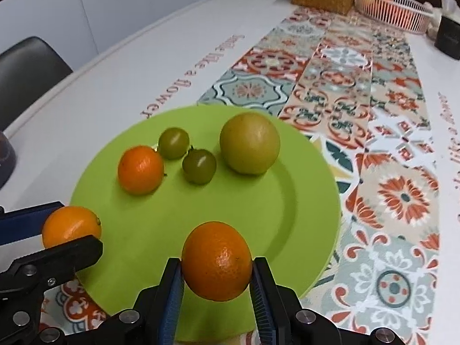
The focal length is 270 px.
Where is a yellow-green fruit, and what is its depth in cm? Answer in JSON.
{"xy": [250, 143], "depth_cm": 20.1}
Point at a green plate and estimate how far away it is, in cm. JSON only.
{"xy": [284, 212], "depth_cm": 20.3}
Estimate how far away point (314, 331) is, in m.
0.067
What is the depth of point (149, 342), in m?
0.069
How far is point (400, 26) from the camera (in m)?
0.489
